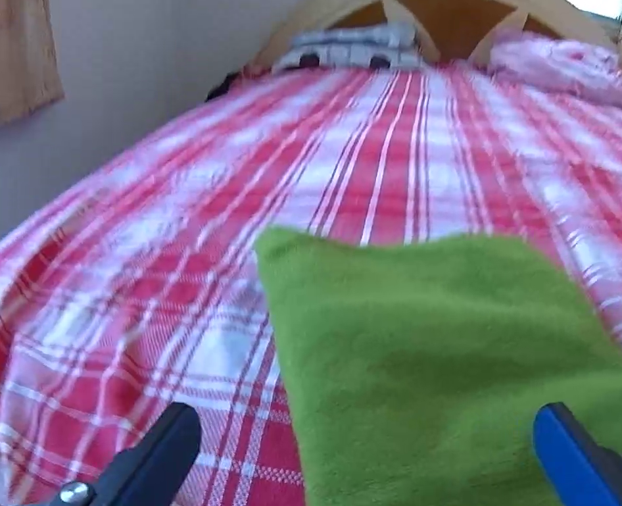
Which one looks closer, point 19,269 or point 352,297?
point 352,297

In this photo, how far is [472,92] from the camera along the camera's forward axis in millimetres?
983

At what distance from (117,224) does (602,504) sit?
1.595 ft

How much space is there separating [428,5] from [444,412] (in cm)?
180.9

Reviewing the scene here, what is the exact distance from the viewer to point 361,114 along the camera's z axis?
0.771 meters

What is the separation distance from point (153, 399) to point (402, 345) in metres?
0.155

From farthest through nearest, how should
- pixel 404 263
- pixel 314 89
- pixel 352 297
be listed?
1. pixel 314 89
2. pixel 404 263
3. pixel 352 297

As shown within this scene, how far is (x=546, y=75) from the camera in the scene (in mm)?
1147

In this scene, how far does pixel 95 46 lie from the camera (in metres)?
1.290

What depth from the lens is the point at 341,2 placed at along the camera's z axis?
1.573m

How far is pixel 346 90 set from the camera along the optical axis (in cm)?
100.4

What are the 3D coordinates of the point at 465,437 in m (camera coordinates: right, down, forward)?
(0.062, 0.076, 0.144)

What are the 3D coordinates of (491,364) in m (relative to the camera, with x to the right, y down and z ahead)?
(0.087, 0.054, 0.175)

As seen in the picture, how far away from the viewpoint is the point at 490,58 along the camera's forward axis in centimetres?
131.6

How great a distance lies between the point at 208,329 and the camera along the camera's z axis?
27.7 centimetres

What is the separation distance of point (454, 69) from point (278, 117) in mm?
978

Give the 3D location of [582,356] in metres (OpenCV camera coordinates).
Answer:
(0.140, 0.052, 0.169)

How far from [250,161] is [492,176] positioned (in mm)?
332

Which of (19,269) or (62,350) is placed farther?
(19,269)

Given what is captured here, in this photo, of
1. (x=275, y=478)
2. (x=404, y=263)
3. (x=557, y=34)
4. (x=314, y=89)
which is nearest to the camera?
(x=275, y=478)

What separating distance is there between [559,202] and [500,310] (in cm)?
29.3

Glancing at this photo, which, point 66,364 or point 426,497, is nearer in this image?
point 426,497

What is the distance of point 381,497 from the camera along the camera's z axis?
0.410ft
